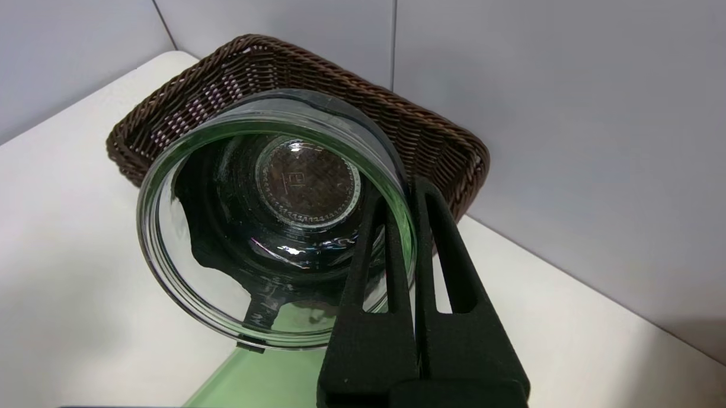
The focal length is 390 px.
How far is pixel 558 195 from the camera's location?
31.6 cm

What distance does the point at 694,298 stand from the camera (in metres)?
0.291

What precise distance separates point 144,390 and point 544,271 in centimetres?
36.9

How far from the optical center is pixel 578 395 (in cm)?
30.1

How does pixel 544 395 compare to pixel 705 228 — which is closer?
pixel 705 228

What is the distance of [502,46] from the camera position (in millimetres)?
262

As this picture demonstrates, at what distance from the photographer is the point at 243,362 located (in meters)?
0.321

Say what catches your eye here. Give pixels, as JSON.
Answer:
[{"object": "jar", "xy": [275, 218]}]

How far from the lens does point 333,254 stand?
13.1 cm

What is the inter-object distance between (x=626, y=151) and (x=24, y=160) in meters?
0.622

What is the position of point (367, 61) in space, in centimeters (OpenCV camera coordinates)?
(0.4, -13.1, 35.4)

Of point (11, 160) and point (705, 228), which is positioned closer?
point (705, 228)

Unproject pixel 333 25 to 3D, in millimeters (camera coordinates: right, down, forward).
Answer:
(-27, -162, 349)

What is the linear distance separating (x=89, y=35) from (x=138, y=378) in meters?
0.428

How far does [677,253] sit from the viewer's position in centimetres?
27.7

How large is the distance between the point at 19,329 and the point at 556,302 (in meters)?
0.487

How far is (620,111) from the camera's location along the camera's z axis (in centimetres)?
23.9
